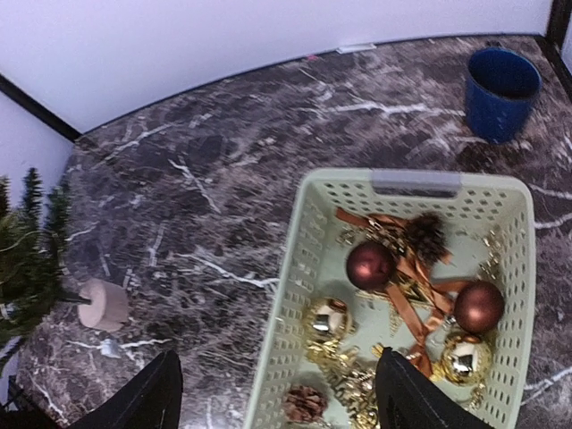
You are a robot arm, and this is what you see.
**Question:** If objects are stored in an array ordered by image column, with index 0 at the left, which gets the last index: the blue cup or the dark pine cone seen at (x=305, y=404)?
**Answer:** the blue cup

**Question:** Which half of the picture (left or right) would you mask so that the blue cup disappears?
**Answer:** right

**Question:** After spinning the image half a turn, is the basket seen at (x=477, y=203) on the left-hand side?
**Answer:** yes

